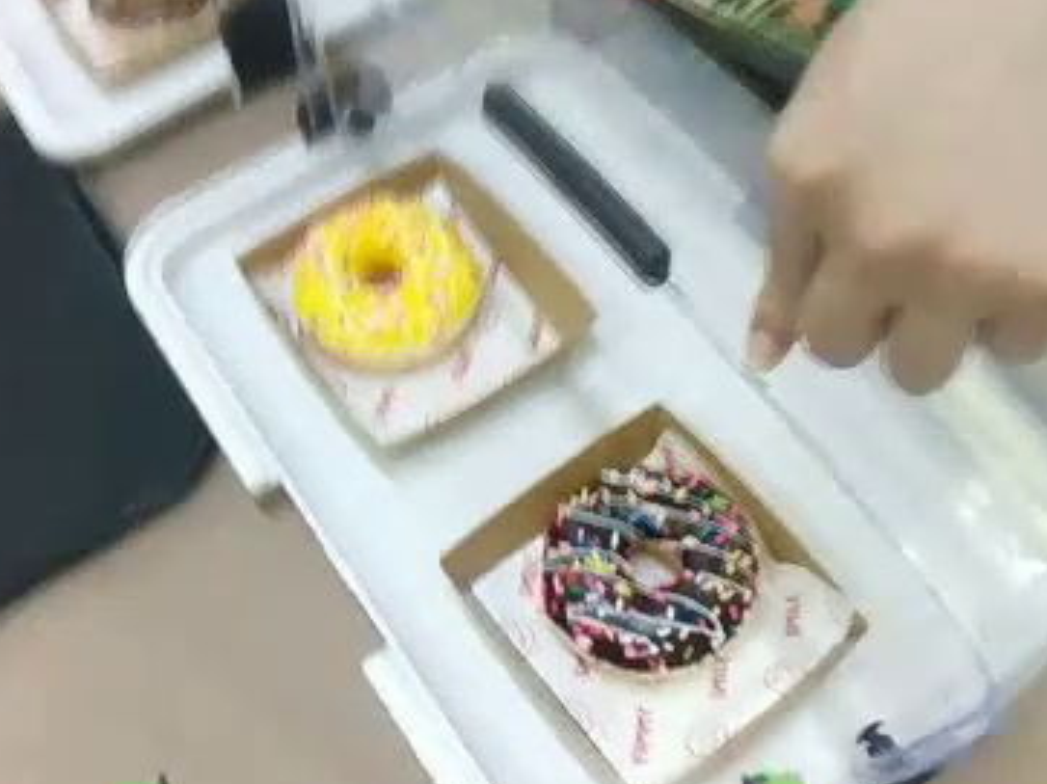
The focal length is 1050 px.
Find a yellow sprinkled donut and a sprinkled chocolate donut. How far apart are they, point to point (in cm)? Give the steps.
Yellow sprinkled donut: pixel (389, 282), depth ≈ 49.3 cm
Sprinkled chocolate donut: pixel (643, 629), depth ≈ 39.1 cm
Difference across the image ≈ 18.0 cm
Depth difference = 49.3 − 39.1 = 10.2 cm
Straight-line distance = √(difference across the image² + depth difference²) = √(18.0² + 10.2²) = 20.7 cm
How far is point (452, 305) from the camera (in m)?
0.473
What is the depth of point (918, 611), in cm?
39.5
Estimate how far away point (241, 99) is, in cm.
59.9
